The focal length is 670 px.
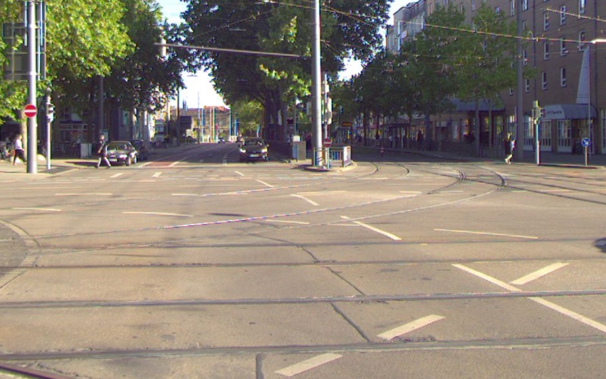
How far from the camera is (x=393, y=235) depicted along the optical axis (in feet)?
29.4

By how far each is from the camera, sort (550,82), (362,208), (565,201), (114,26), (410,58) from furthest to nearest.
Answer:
(550,82), (410,58), (114,26), (565,201), (362,208)

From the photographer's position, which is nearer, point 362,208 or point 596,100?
point 362,208

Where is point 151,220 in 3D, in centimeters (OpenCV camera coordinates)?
(-221, 43, 970)

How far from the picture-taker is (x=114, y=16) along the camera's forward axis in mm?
40533

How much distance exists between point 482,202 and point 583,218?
1954mm

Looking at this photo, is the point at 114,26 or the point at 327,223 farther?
the point at 114,26

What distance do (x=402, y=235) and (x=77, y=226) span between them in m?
4.33

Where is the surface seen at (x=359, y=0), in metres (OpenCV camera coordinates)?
(5.06, -16.57, 60.93)

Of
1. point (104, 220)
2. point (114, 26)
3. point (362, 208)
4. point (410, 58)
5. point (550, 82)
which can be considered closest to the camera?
point (104, 220)

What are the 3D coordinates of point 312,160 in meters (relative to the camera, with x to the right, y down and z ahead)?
(0.30, -1.03, 24.15)

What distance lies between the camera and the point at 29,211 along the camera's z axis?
10060 millimetres

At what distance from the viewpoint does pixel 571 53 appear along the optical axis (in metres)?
61.9

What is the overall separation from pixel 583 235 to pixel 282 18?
3612 centimetres

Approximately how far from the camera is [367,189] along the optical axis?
560 inches

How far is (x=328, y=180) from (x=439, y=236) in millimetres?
7092

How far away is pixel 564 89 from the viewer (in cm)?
5890

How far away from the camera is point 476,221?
10095 mm

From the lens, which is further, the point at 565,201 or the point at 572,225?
the point at 565,201

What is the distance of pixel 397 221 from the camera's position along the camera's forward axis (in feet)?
32.7

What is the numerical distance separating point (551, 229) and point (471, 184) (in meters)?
6.32

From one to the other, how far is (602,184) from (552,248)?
9.18 m

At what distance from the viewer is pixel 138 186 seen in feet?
45.7
